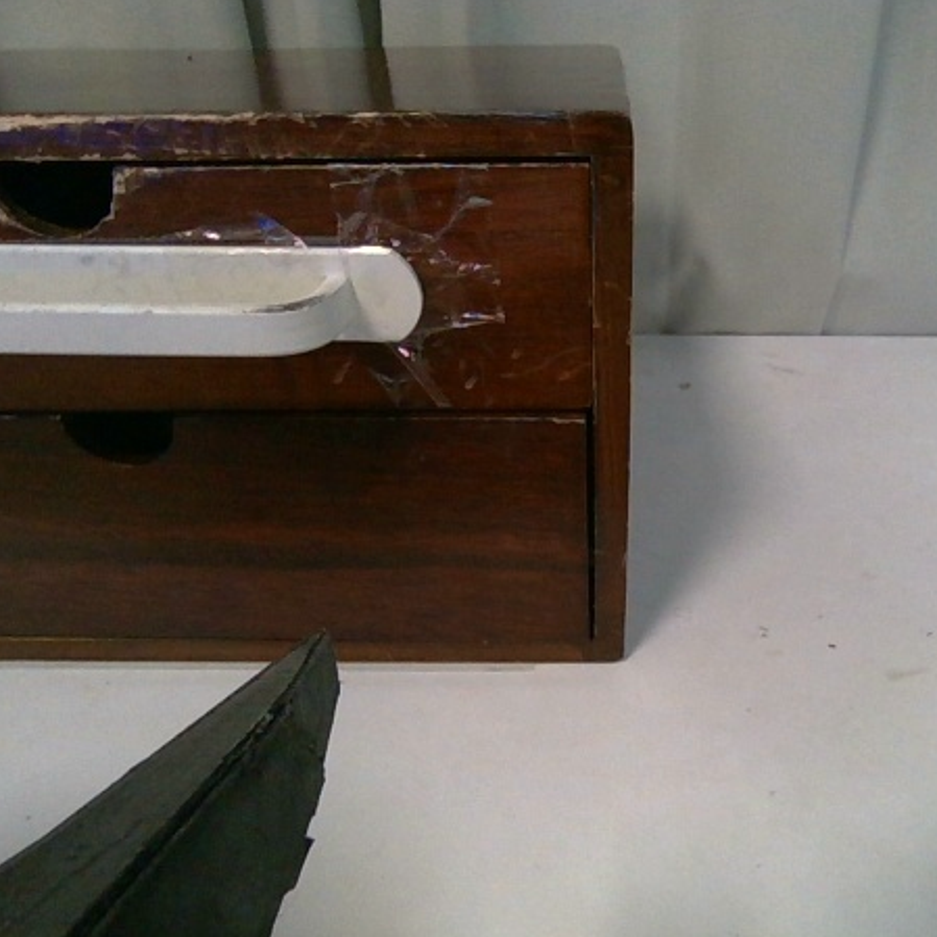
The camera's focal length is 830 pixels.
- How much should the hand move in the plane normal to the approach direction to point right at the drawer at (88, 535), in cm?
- To center the drawer at (88, 535) on the tool axis, the gripper moves 19.9 cm to the left and 10.9 cm down.
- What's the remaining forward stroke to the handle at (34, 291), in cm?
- Along the tool axis, the handle at (34, 291) sits beyond the tool tip by 17.0 cm.
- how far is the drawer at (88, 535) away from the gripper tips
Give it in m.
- The separation between the fingertips and the drawer at (88, 535) measures 0.290 m.
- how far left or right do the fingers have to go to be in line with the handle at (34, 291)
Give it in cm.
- To be in line with the handle at (34, 291), the fingertips should slide 18.1 cm to the left.
